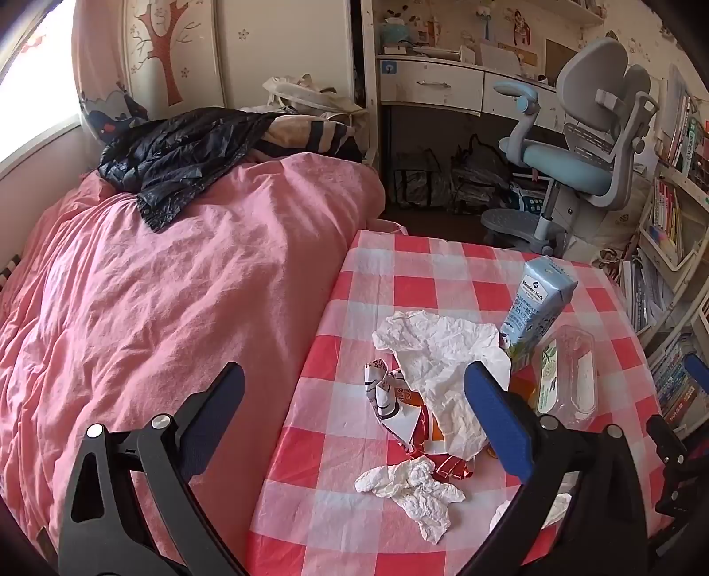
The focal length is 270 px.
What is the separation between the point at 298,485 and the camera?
189 millimetres

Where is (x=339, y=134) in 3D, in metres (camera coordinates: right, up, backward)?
(-0.035, 0.401, -0.635)

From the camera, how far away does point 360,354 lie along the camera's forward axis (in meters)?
0.29

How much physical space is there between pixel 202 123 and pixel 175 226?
1.569 feet

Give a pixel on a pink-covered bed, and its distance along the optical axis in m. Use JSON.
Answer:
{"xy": [154, 288], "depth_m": 0.296}

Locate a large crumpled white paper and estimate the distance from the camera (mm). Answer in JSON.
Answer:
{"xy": [443, 354], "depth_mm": 278}

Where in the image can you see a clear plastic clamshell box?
(572, 377)

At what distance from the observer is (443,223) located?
1343 mm

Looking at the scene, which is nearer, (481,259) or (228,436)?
(228,436)

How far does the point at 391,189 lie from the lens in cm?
136.9

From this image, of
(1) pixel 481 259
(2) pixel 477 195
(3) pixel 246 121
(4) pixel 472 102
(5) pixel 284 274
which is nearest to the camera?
(5) pixel 284 274

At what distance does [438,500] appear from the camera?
17.4 centimetres

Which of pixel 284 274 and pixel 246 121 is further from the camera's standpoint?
pixel 246 121

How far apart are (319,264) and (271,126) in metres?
0.45

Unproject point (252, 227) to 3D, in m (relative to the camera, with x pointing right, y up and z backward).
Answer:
(-0.156, 0.094, -0.398)

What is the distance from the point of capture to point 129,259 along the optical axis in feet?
1.07

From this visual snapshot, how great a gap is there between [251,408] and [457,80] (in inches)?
47.15

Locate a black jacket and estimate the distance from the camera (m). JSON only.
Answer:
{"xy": [177, 155], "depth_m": 0.537}

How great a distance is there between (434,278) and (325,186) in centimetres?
28.2

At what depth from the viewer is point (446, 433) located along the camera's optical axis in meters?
0.19

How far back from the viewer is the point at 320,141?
62.1cm

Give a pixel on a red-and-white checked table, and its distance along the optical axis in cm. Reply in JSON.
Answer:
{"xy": [398, 275], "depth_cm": 38.4}

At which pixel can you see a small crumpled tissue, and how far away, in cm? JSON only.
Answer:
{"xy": [412, 487], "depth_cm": 18.8}
